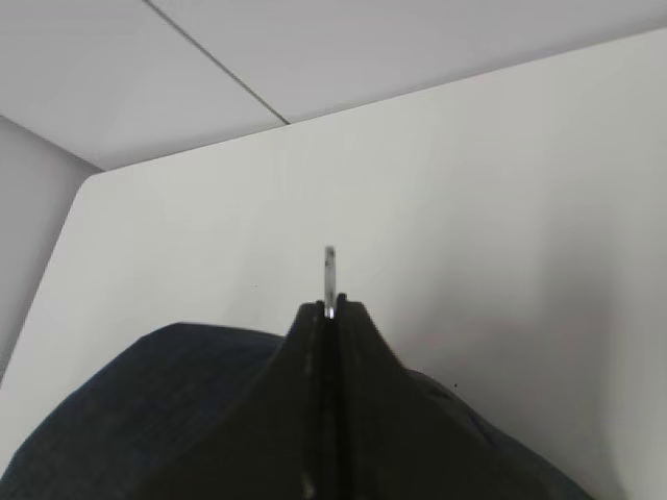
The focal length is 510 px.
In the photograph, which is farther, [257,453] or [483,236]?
[483,236]

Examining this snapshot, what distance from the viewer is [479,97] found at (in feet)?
1.119

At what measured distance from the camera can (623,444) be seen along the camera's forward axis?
214 millimetres

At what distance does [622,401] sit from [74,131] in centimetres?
60.8

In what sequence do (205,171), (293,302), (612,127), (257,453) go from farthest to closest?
(205,171) → (293,302) → (612,127) → (257,453)

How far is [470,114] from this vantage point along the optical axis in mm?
340

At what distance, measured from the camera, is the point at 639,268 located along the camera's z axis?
236 mm

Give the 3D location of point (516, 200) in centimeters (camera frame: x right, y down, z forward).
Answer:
(10.2, -1.7, 29.1)

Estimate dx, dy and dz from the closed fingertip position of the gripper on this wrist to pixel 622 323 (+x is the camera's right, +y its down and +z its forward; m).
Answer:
(0.130, 0.016, 0.111)

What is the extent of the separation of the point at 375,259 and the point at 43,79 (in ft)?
1.281

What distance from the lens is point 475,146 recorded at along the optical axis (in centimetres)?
32.6

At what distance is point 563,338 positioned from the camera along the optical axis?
0.807 feet

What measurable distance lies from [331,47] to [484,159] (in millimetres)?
143

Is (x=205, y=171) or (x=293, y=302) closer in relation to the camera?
(x=293, y=302)

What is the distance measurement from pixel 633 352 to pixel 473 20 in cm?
21.6

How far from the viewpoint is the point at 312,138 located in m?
0.445

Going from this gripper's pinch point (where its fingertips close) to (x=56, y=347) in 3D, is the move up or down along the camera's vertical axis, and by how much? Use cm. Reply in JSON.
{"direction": "down", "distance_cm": 11.4}

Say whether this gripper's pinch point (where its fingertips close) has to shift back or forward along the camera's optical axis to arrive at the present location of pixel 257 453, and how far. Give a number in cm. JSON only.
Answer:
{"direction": "back", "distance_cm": 5.7}

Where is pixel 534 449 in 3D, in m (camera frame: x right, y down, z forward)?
(0.091, 0.100, 0.237)

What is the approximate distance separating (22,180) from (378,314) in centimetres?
59.3

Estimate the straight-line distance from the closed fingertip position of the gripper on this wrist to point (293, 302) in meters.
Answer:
0.260

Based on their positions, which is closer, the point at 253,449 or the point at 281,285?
the point at 253,449

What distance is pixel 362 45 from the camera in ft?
1.200

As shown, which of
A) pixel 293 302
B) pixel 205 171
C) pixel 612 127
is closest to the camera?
pixel 612 127

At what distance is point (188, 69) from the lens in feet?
1.437

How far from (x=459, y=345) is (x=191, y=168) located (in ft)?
1.269

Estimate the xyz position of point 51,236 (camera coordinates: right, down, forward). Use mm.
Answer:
(-400, 8, 725)
